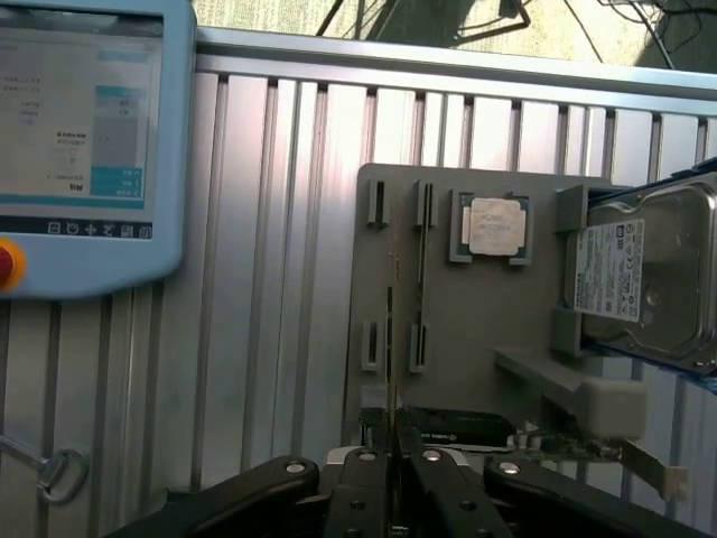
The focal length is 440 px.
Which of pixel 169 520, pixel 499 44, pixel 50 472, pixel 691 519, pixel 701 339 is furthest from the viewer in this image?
pixel 499 44

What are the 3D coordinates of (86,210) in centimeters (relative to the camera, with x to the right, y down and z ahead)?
(-19.5, -4.7, 31.6)

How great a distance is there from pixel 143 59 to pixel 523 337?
1.176ft

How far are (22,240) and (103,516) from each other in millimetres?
223

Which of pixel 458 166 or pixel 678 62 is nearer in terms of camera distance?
pixel 458 166

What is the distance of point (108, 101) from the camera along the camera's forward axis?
1.045ft

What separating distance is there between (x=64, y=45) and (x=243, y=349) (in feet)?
0.851

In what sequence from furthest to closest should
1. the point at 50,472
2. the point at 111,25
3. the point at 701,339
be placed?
the point at 50,472 → the point at 111,25 → the point at 701,339

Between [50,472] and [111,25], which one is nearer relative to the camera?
[111,25]

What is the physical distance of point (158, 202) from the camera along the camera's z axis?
31.5 centimetres

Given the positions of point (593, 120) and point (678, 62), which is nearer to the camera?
point (593, 120)

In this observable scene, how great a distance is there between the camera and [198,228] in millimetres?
349

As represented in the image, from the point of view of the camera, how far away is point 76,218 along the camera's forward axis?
1.035 ft

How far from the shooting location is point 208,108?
35.0 centimetres

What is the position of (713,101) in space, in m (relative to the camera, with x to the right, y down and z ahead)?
(0.299, -0.145, 0.367)

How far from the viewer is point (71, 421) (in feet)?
1.141

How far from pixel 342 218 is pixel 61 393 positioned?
0.264 metres

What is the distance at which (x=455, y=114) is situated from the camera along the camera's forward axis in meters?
0.359

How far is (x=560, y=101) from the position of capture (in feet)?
1.187

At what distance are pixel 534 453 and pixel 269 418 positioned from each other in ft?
0.650

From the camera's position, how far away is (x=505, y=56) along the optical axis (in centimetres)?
36.0

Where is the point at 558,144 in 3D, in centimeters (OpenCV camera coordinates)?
(16.7, -10.8, 36.3)

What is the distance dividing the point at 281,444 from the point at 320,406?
0.145 feet
